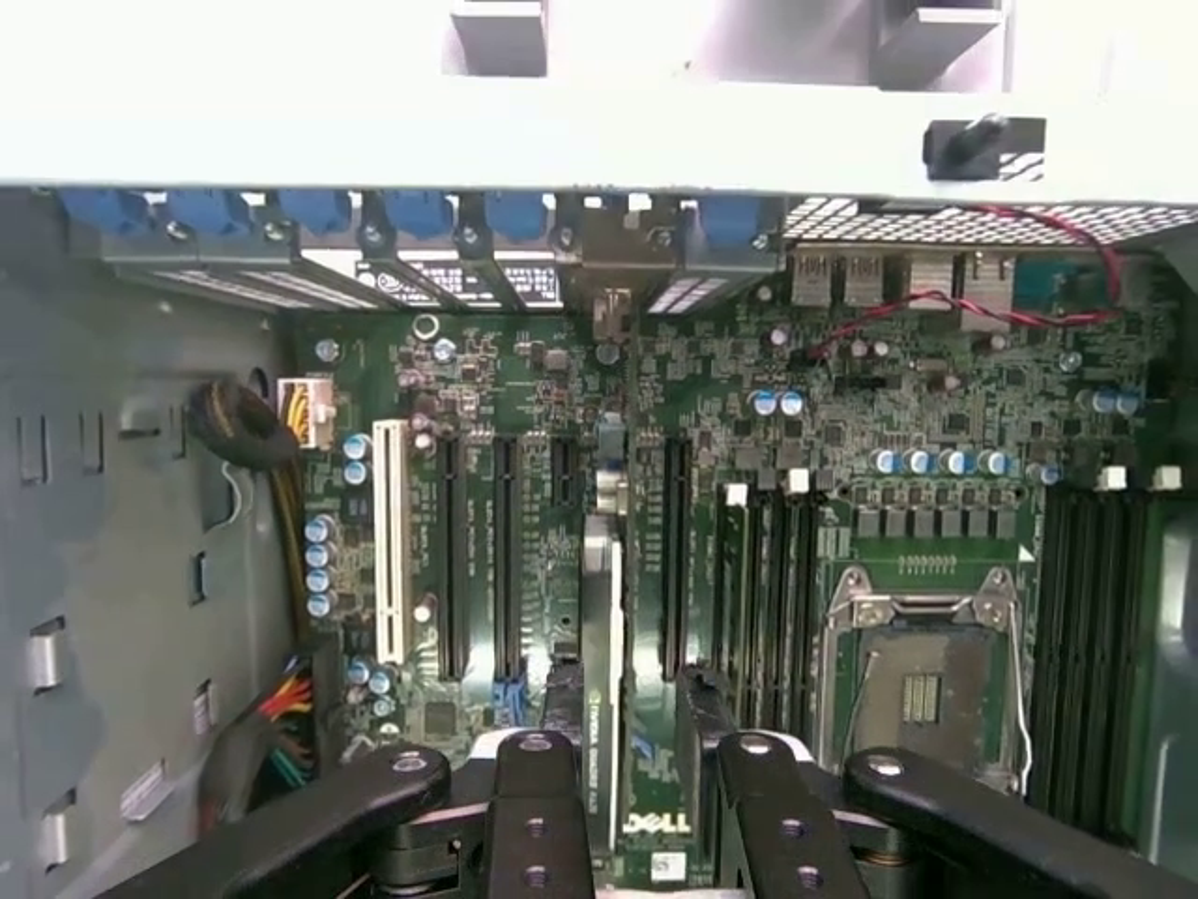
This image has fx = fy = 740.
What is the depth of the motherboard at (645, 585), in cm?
27.6
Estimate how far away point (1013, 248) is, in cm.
23.0
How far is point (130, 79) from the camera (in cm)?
11.0
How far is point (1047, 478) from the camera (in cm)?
26.6
